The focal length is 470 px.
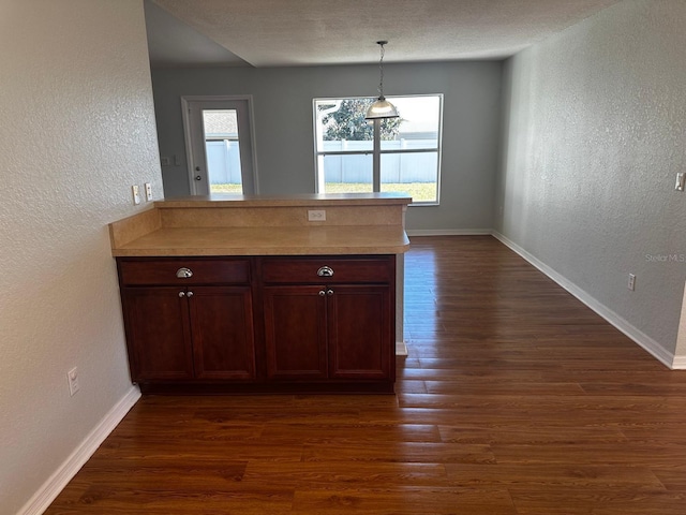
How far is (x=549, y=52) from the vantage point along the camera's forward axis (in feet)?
15.8

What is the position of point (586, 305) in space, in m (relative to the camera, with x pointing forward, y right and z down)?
(3.96, 2.05, 0.40)

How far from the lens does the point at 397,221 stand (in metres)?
2.87

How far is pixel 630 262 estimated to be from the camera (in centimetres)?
332

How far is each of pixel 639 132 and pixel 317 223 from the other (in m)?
2.27

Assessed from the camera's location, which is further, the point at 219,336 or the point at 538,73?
the point at 538,73

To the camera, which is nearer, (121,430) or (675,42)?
(121,430)

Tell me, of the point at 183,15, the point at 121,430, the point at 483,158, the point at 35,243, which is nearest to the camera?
the point at 35,243

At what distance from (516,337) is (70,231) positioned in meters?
2.82

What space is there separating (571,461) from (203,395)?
187 cm

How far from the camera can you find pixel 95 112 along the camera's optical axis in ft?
7.23

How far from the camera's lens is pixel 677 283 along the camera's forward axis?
280 centimetres

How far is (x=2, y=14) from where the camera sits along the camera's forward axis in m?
1.61

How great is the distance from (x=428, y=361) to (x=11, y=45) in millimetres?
2594

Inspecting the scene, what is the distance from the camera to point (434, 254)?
19.2ft

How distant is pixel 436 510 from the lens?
178cm

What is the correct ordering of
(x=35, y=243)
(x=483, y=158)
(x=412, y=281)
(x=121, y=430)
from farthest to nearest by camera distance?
(x=483, y=158) > (x=412, y=281) > (x=121, y=430) > (x=35, y=243)

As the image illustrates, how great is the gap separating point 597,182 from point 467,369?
2.04 m

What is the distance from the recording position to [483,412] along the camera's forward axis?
2.42 metres

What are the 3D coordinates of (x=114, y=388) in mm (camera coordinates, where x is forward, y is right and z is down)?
(2383, -1158, 664)

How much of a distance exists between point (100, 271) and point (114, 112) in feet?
2.65

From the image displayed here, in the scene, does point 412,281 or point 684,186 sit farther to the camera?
point 412,281

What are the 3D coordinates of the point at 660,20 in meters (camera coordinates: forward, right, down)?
(2.93, 1.98, -1.47)
